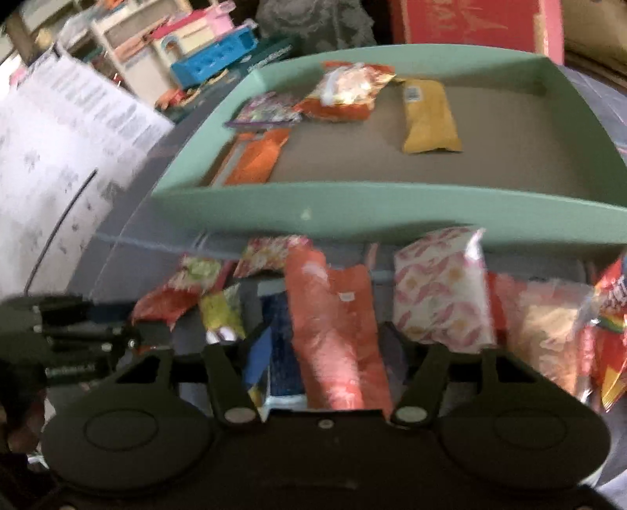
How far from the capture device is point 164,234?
0.279 meters

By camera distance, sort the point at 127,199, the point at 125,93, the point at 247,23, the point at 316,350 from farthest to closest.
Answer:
the point at 247,23 → the point at 125,93 → the point at 127,199 → the point at 316,350

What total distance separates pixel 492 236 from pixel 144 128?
686 millimetres

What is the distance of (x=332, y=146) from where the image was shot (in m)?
0.268

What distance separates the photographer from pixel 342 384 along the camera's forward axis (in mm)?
116

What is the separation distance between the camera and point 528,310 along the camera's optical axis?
0.372ft

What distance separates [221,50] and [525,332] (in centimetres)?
98.9

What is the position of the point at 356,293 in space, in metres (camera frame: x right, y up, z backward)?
(0.017, -0.020, -0.159)

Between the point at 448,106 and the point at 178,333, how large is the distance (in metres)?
0.319

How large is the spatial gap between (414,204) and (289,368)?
115 millimetres

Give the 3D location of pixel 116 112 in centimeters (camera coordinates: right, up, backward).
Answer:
(-47.4, 33.2, -47.6)

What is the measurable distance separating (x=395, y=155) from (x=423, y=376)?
21.0cm

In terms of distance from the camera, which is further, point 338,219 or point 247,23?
point 247,23

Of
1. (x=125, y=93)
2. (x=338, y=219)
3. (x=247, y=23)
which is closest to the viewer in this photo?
(x=338, y=219)

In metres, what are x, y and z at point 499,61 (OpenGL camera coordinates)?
(0.199, 0.223, -0.230)

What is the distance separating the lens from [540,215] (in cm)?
13.0

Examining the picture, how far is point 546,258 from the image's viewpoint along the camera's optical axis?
15.5cm

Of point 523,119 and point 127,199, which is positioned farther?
point 127,199

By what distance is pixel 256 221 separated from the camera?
0.216 metres

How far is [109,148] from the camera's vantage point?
45.5 cm

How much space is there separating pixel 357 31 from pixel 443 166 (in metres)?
0.771

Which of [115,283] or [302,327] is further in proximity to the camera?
[115,283]

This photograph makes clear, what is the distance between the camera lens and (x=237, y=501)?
0.032m
